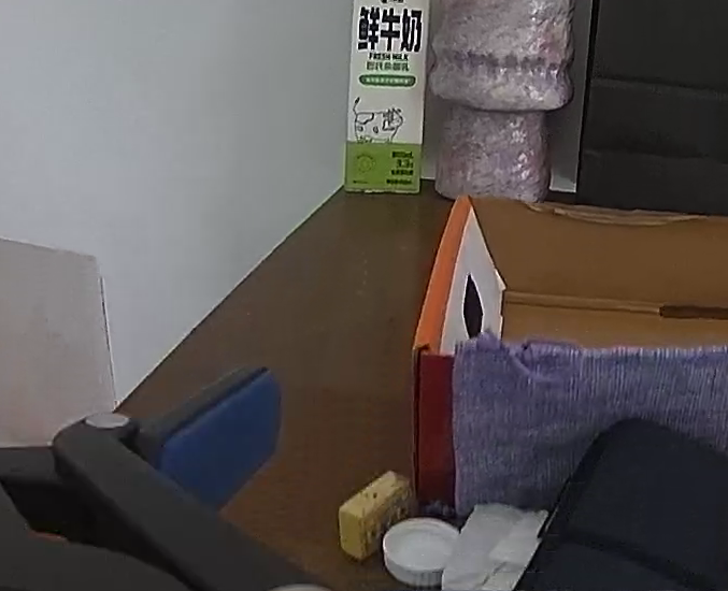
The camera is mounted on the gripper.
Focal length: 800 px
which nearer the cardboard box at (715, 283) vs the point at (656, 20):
The cardboard box at (715, 283).
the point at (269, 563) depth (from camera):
7 centimeters.
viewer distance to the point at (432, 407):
30 centimeters.
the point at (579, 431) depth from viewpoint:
27 centimeters.
